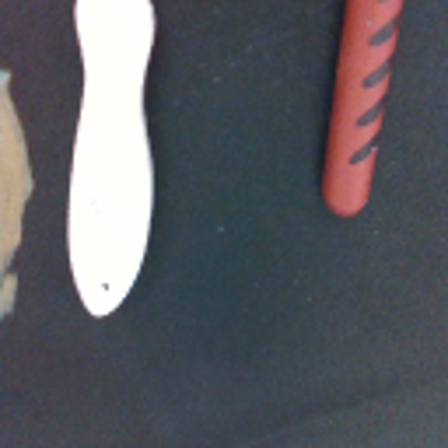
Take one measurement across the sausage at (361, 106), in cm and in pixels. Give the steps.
True span ≈ 2.0 cm
Opposite edges: (335, 103), (383, 110)
Span in the image = √((383 − 335)² + (110 − 103)²) = 49 px
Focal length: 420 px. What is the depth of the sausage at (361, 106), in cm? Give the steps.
Depth = focal length × true span ÷ span in the image = 420 × 2.0 ÷ 49 = 17.1 cm
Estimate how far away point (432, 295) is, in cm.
22.5
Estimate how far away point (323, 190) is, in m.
0.203
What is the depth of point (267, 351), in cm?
24.1
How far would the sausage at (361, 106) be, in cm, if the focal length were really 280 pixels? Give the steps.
Depth = focal length × true span ÷ span in the image = 280 × 2.0 ÷ 49 = 11.4 cm
